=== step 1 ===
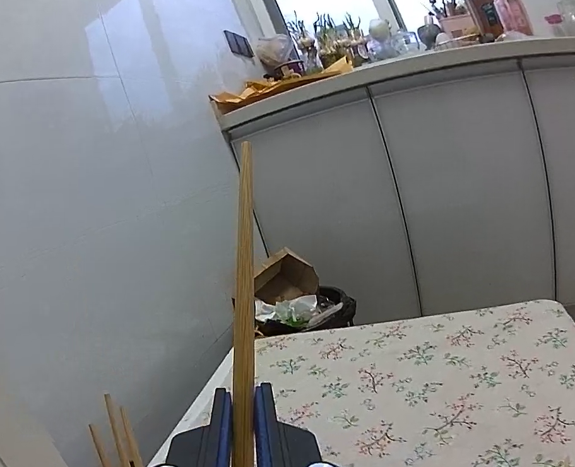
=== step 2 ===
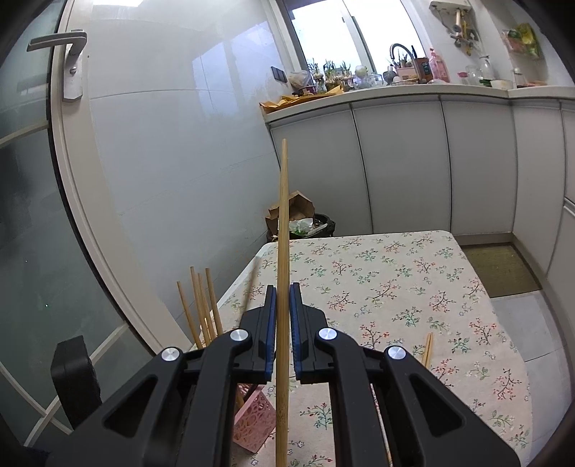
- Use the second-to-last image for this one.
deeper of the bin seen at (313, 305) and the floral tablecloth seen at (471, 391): the bin
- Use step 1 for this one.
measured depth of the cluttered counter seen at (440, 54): 81.6 centimetres
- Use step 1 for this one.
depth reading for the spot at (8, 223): 43.3 centimetres
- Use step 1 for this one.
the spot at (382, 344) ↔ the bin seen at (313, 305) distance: 25.0 centimetres
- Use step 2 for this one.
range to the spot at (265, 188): 95.0 centimetres
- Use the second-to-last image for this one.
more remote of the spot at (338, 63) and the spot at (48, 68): the spot at (338, 63)
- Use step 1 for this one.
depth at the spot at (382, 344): 56.0 centimetres
